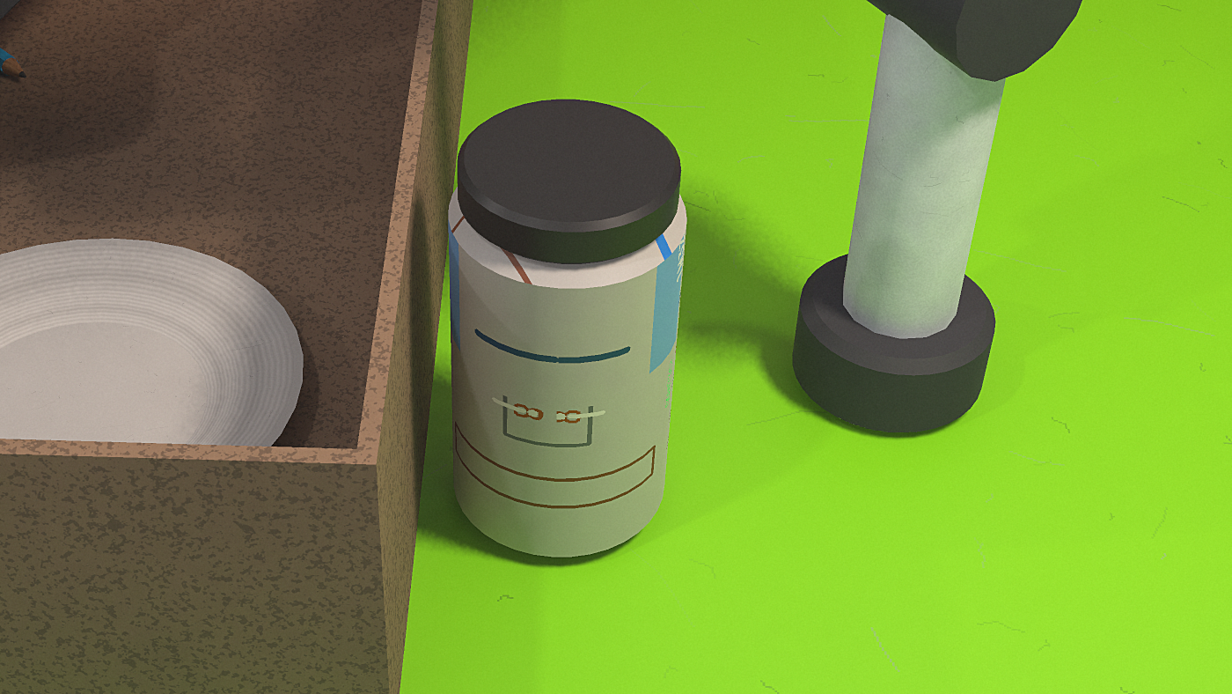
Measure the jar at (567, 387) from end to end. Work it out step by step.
Physical size ~ 14.7 cm
Opposite edges: (567, 99), (567, 556)
Size in pixels = 556 - 99 = 457 px
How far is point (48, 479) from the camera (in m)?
0.48
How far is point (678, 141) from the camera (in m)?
0.80
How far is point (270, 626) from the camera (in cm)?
51.5
